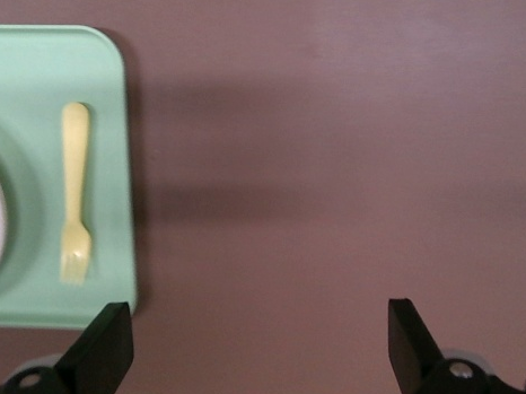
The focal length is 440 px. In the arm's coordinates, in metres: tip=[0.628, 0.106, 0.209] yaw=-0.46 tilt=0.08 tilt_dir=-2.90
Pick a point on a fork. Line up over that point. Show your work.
Fork: at (75, 119)
Going straight down, the gripper lands at: (288, 178)
Error right in the picture: about -0.176 m
Error up in the picture: about 0.052 m
Picture right, in the arm's axes = (cos(yaw), sin(yaw)) = (cos(-0.46), sin(-0.46)) = (0.896, -0.444)
Picture up, in the arm's axes = (-sin(yaw), cos(yaw)) = (0.444, 0.896)
Move = error right * picture right + error up * picture up = -0.176 * (0.896, -0.444) + 0.052 * (0.444, 0.896) = (-0.135, 0.125) m
Goal = tip + move = (0.628, 0.106) + (-0.135, 0.125) = (0.493, 0.231) m
Length of the move = sqrt((-0.135)^2 + 0.125^2) = 0.184 m
Already lined up (within 0.02 m)? 0.184 >= 0.02, so no
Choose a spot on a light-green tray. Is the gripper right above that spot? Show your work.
Light-green tray: at (1, 81)
Going straight down, the gripper lands at: (288, 178)
Error right in the picture: about -0.239 m
Error up in the picture: about 0.084 m
Picture right, in the arm's axes = (cos(yaw), sin(yaw)) = (cos(-0.46), sin(-0.46)) = (0.896, -0.444)
Picture up, in the arm's axes = (-sin(yaw), cos(yaw)) = (0.444, 0.896)
Move = error right * picture right + error up * picture up = -0.239 * (0.896, -0.444) + 0.084 * (0.444, 0.896) = (-0.177, 0.181) m
Goal = tip + move = (0.628, 0.106) + (-0.177, 0.181) = (0.451, 0.287) m
Length of the move = sqrt((-0.177)^2 + 0.181^2) = 0.253 m
Lined up (within 0.02 m)? 0.253 >= 0.02, so no
